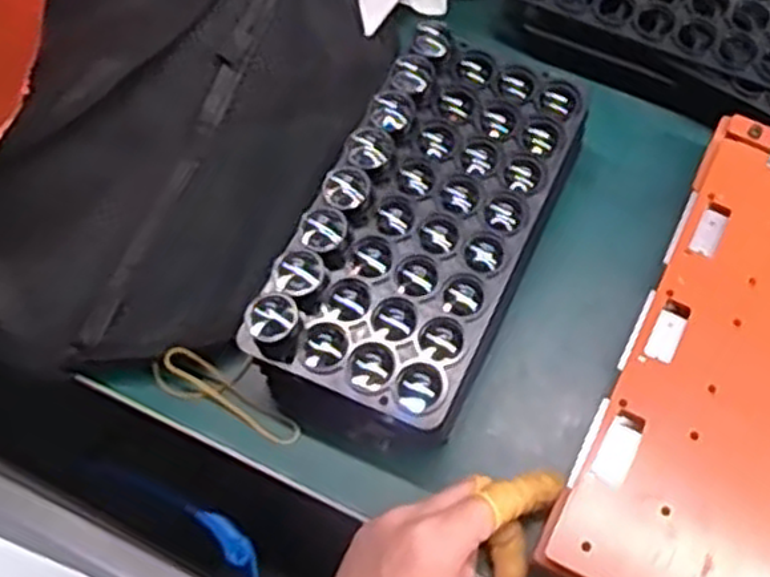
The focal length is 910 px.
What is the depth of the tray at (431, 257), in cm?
45.7
